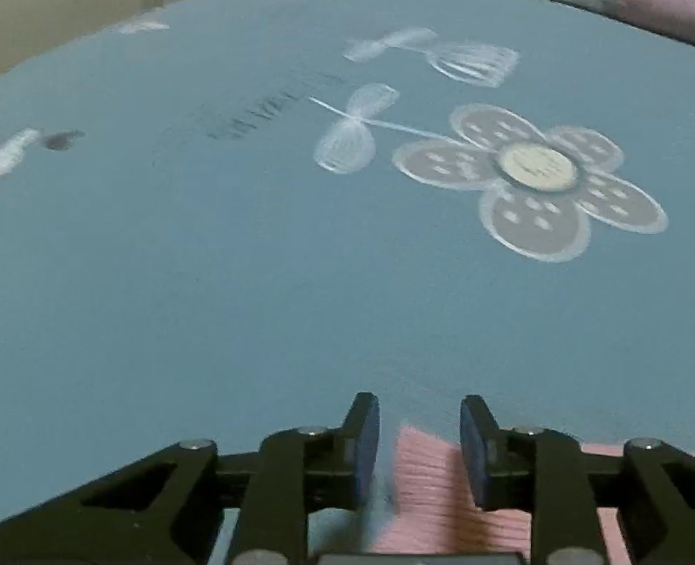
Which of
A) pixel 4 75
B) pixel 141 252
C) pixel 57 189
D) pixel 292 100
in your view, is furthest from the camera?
pixel 4 75

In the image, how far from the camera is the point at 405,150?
342mm

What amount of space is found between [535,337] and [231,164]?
0.726 ft

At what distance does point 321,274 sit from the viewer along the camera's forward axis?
0.842ft

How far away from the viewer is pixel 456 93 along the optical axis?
40.8 cm

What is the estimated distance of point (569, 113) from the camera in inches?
15.04

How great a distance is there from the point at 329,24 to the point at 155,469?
0.59 meters

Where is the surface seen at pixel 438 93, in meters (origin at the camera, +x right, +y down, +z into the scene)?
(0.071, -0.153, 0.409)

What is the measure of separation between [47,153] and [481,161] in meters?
0.34

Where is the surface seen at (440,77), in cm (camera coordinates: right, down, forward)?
(7.7, -17.7, 43.5)

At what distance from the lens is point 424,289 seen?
0.25m

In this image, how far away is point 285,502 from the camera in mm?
77

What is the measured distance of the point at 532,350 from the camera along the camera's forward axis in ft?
0.70

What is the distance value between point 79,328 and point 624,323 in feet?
0.85

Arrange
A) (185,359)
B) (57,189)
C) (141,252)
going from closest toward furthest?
(185,359)
(141,252)
(57,189)

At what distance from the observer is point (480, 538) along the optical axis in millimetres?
147

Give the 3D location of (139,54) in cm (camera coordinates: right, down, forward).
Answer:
(-25.3, -26.5, 56.1)

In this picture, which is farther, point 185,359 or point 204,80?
point 204,80

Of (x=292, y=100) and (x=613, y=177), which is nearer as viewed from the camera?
(x=613, y=177)

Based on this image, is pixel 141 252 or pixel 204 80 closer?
pixel 141 252

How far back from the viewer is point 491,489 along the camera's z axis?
0.09 m

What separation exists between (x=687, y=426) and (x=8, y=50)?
1351mm
